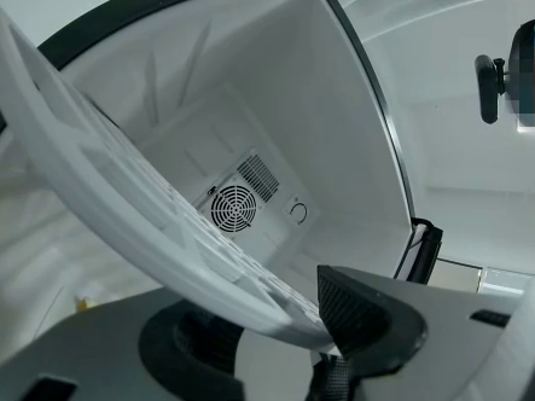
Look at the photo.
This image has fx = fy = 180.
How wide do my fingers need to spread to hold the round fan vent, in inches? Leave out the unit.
3.1

